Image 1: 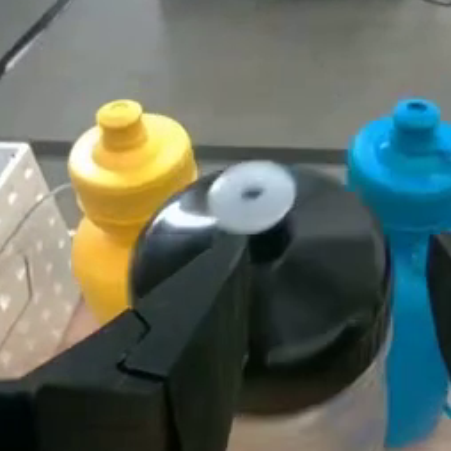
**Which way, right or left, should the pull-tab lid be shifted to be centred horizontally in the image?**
Right

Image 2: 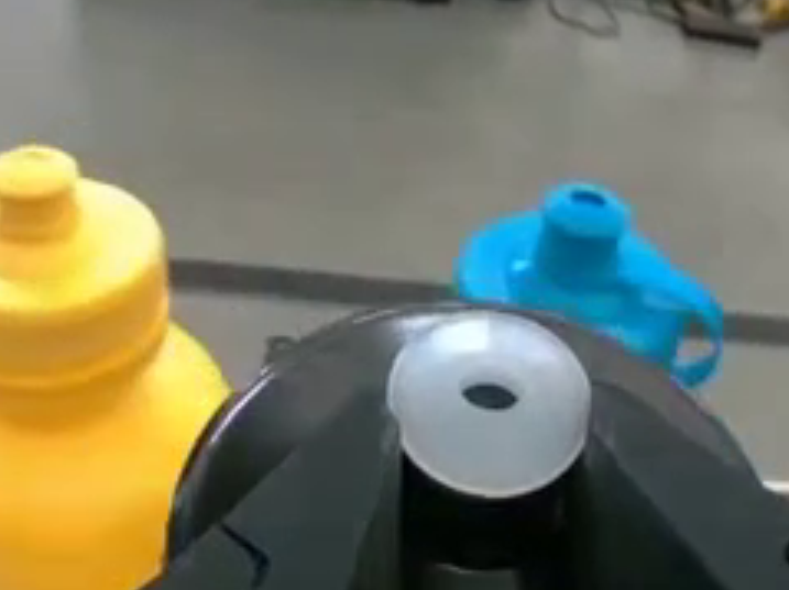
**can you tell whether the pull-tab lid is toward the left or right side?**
Left

